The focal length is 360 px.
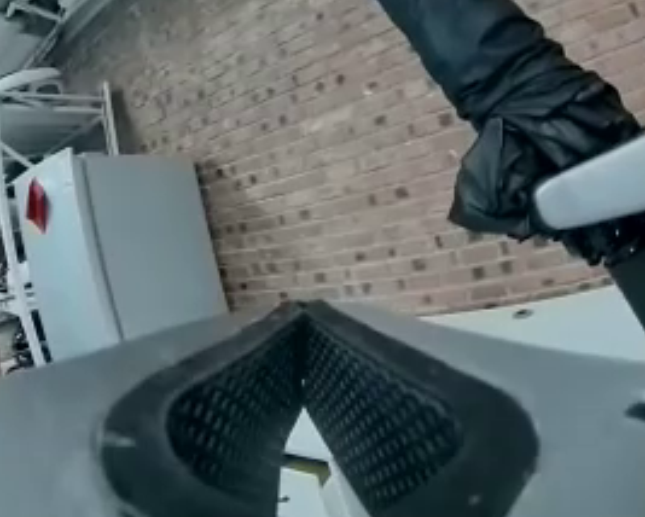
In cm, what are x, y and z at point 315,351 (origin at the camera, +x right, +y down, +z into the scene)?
(-0.2, 2.7, 11.0)

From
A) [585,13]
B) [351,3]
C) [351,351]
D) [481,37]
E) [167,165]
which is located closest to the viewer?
[351,351]

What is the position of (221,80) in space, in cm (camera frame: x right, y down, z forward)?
(-41.5, -70.1, 131.4)

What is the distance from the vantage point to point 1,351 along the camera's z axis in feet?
5.75

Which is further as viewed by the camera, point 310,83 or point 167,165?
point 167,165

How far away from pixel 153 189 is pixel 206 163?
0.32 m

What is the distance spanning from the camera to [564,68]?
0.15 metres

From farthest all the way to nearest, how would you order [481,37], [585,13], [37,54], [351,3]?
[37,54]
[351,3]
[585,13]
[481,37]

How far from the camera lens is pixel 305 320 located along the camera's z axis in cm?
11.1

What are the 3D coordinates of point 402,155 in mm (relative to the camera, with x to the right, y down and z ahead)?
(255, -311, 1109)

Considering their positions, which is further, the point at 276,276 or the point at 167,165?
the point at 276,276

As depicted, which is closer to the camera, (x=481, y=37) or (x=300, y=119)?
(x=481, y=37)

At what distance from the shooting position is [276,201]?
1367mm

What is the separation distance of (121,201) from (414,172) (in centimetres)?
95.5

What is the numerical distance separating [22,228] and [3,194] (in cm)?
17.6

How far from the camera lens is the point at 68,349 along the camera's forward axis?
121.6 centimetres

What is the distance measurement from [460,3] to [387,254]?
1097 mm

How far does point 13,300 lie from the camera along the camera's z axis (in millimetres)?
1344

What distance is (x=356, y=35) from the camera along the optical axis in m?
1.03

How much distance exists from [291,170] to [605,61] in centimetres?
106.4

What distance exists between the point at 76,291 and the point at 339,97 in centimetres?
108.2

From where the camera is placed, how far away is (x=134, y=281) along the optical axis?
1.15m

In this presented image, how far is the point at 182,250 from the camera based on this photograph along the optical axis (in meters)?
1.34
